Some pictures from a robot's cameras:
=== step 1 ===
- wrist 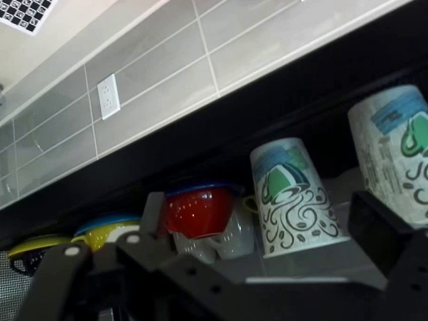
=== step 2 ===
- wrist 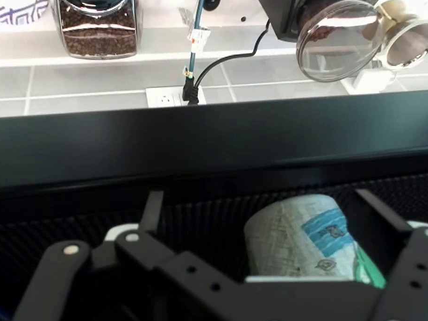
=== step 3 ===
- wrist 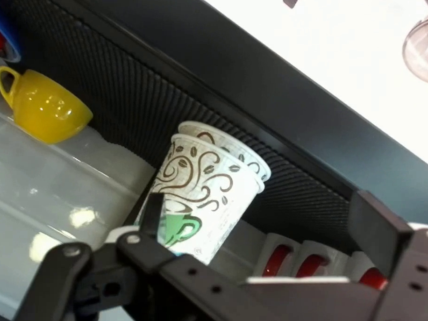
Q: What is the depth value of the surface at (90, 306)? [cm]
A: The surface at (90, 306) sits about 11.0 cm away.
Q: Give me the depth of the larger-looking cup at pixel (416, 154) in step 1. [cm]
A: 27.6 cm or so.
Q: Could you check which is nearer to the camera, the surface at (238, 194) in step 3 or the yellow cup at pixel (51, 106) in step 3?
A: The surface at (238, 194) in step 3, by the look of it.
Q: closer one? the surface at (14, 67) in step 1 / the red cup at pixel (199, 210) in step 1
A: The red cup at pixel (199, 210) in step 1 is nearer.
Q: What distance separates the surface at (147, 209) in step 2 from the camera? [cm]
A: I'd say 13.7 cm.
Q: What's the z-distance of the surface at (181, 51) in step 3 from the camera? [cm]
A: 20.5 cm from the camera.
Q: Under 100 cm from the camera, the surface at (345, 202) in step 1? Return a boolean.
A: true
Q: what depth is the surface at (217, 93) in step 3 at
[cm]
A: It's 21.0 cm away.
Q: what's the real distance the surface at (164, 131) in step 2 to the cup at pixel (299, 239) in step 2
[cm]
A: It's about 9.0 cm.
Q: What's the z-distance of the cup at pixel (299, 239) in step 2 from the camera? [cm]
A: It's roughly 18.1 cm from the lens.
